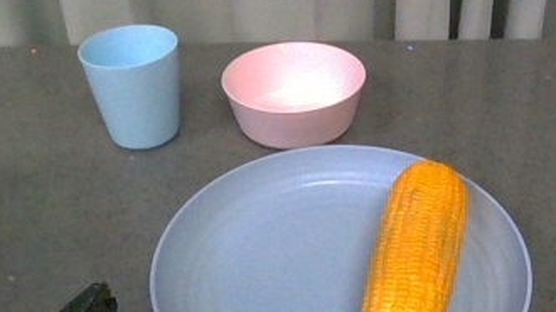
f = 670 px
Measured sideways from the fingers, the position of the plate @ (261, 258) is 5.7 cm left.
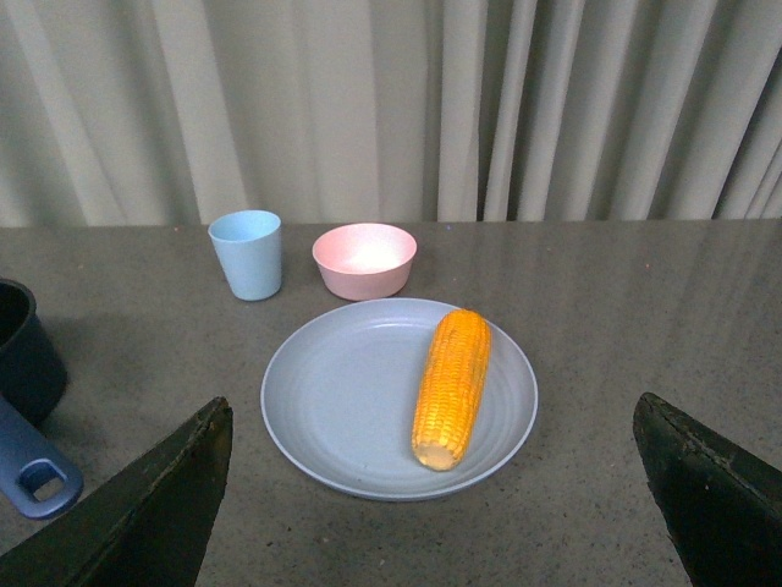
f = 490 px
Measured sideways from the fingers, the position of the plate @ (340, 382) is 5.4 cm left.
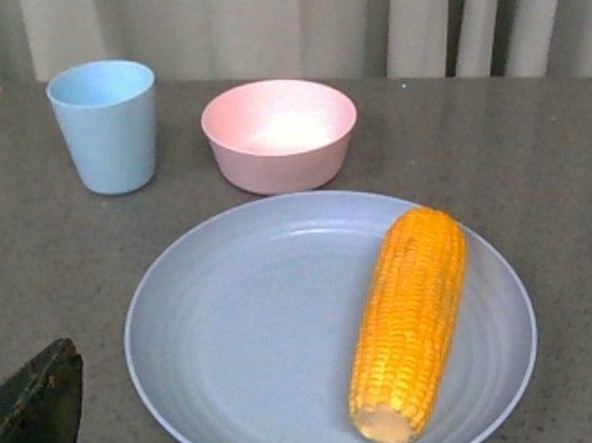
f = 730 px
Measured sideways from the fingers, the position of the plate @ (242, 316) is 5.4 cm left.
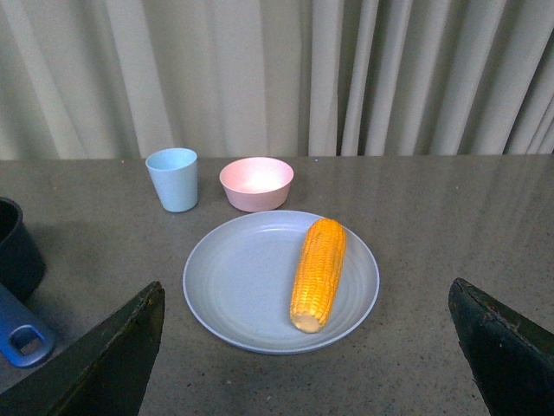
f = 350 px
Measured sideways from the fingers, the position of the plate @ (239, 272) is 5.6 cm left.
